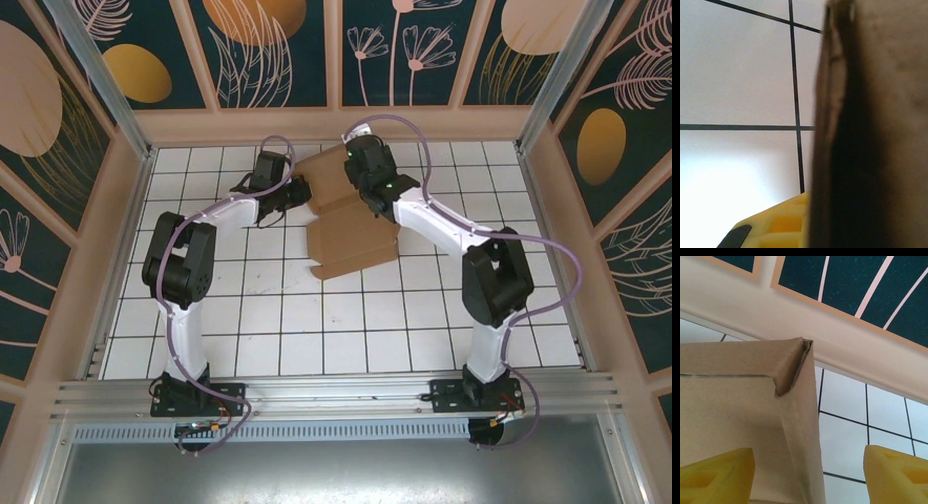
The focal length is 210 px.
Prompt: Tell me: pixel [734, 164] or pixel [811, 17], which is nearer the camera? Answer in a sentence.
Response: Pixel [734, 164] is nearer.

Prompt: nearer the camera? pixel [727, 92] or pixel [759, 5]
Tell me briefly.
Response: Closer: pixel [727, 92]

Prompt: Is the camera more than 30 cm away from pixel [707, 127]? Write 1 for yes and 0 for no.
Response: 0

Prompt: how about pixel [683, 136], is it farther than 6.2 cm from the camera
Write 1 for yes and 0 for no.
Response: 1

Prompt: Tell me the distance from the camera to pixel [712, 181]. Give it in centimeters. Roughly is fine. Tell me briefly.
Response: 15 cm, roughly.

